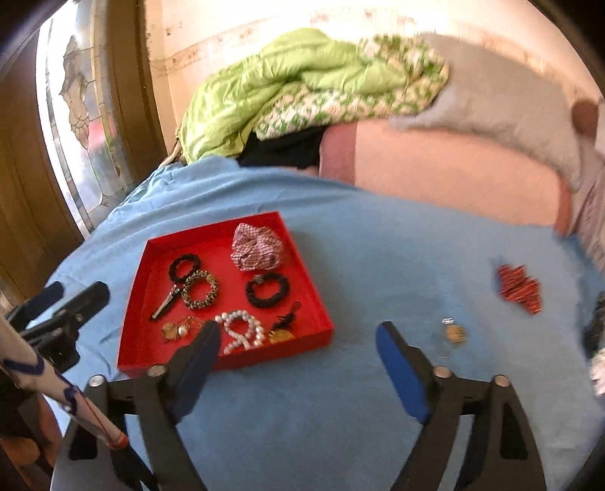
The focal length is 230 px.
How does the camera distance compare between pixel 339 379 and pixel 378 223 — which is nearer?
pixel 339 379

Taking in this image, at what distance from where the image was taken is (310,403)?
18.6 cm

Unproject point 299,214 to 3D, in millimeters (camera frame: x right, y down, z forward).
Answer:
(2, -89, 442)

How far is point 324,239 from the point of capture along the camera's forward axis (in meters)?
0.38

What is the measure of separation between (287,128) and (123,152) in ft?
2.63

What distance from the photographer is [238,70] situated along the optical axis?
547 mm

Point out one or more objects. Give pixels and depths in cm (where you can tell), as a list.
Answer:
- black cord [282, 332]
- red patterned bow [518, 289]
- small silver bead [259, 279]: 29.6 cm
- coiled white pearl bracelet [241, 330]
- small gold charm [453, 332]: 22.3 cm

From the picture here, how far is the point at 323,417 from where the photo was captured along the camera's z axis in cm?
17.5

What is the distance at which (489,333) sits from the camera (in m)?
0.21

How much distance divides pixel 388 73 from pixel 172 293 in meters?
0.61

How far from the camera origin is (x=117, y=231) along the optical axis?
1.336ft

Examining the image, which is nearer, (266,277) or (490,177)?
(266,277)

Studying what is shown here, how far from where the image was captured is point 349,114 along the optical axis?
477 millimetres

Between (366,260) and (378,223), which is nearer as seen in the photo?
(366,260)

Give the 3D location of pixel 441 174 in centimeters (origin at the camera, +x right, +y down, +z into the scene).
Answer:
(33.9, -20.4, 44.8)

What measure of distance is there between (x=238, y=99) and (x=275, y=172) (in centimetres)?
26.9

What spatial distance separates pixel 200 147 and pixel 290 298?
55.5 cm

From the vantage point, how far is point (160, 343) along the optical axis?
231mm
